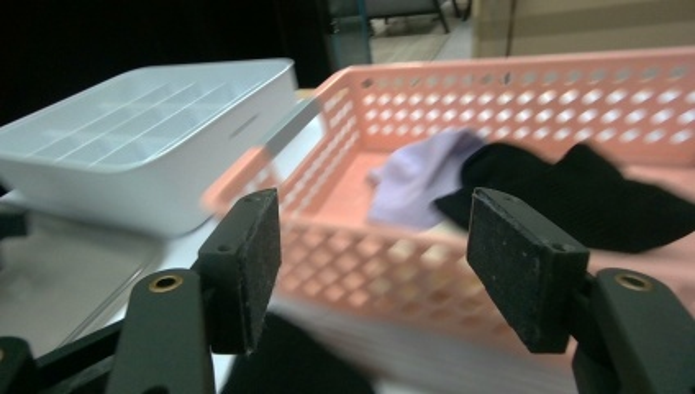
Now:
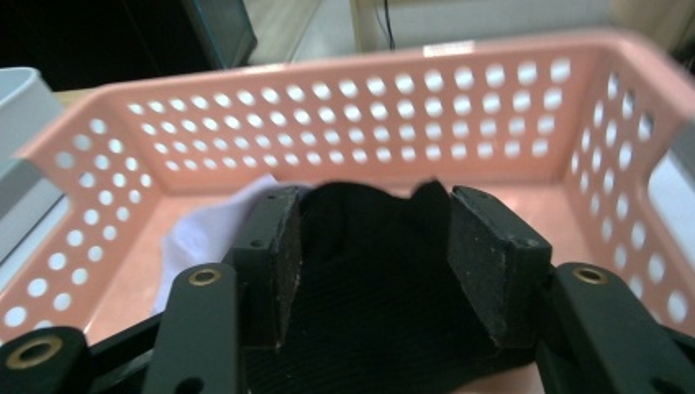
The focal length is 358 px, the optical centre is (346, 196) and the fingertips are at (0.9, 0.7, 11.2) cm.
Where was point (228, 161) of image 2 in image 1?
[416, 129]
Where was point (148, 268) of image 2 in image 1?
[355, 189]
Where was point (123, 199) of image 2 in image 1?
[341, 146]
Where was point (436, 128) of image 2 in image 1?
[592, 114]
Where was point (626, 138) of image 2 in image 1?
out of view
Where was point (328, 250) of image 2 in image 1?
[503, 177]
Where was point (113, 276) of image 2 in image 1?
[328, 196]
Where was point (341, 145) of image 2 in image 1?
[510, 123]
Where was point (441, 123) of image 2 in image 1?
[597, 110]
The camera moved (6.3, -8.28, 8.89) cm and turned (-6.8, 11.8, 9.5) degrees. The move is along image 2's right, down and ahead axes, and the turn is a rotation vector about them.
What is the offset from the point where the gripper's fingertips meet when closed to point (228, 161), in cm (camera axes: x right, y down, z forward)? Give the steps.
Match in image 1: (416, 129)
Lens distortion: small
Corrected for the turn = (416, 129) rotated by (6.8, -11.8, -9.5) degrees = (327, 80)
Parallax in x = 327 − 228 = 99 px
Pixels from centre = 327 − 346 = -19 px
Depth = (focal length × move right − pixels from centre × move ahead) / parallax = (358 × 6.3 − (-19) × 8.89) / 99 = (2255.4 − (-168.91)) / 99 = 2424.31 / 99 = 24.5 cm
Right of the camera = (x − centre x) × depth / focal length = (228 − 346) × 24.5 / 358 = -8.1 cm
Down from the camera = (y − centre y) × depth / focal length = (161 − 196) × 24.5 / 358 = -2.4 cm
Offset = (right, down, depth) − fingertips = (-8.1, -2.4, 24.5) − (0.9, 0.7, 11.2) = (-9.0, -3.1, 13.3) cm
Between the fingers? no
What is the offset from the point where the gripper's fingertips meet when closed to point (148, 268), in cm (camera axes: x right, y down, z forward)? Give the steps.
Match in image 1: (355, 189)
Lens distortion: small
Corrected for the turn = (355, 189) rotated by (6.8, -11.8, -9.5) degrees = (276, 151)
Parallax in x = 276 − 148 = 128 px
Pixels from centre = 276 − 346 = -70 px
Depth = (focal length × move right − pixels from centre × move ahead) / parallax = (358 × 6.3 − (-70) × 8.89) / 128 = (2255.4 − (-622.3)) / 128 = 2877.7 / 128 = 22.5 cm
Right of the camera ≈ -12.6 cm
Down from the camera ≈ 4.6 cm
Offset = (right, down, depth) − fingertips = (-12.6, 4.6, 22.5) − (0.9, 0.7, 11.2) = (-13.5, 3.9, 11.3) cm
Between the fingers? no
